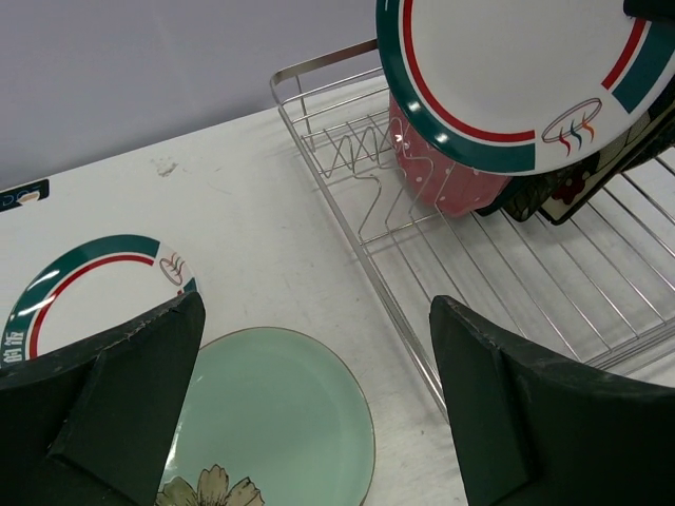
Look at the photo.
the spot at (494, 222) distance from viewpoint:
46.1 centimetres
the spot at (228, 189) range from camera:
51.2 centimetres
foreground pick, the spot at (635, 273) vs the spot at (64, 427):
The spot at (64, 427)
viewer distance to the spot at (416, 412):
36.8 centimetres
